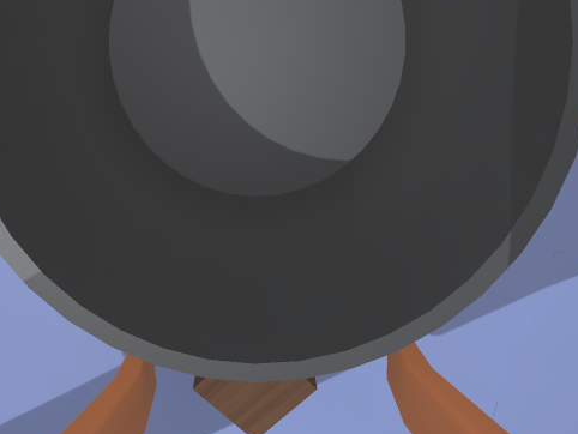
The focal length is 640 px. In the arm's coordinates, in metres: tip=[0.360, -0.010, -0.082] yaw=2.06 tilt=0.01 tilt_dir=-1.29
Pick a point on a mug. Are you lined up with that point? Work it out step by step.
Mug: at (252, 144)
Going straight down, the gripper lands at: (269, 337)
Offset right in the picture ~ -0.003 m
Offset up in the picture ~ 0.060 m
Picture right, in the arm's axes = (cos(yaw), sin(yaw)) = (cos(2.06), sin(2.06)) = (-0.470, 0.883)
Picture up, in the arm's axes = (-sin(yaw), cos(yaw)) = (-0.883, -0.470)
Move = offset right * picture right + offset up * picture up = -0.003 * (-0.470, 0.883) + 0.060 * (-0.883, -0.470) = (-0.052, -0.031) m
Goal = tip + move = (0.360, -0.010) + (-0.052, -0.031) = (0.308, -0.041) m
Length of the move = sqrt((-0.052)**2 + (-0.031)**2) = 0.061 m
Lined up (within 0.02 m)? 0.061 >= 0.02, so no
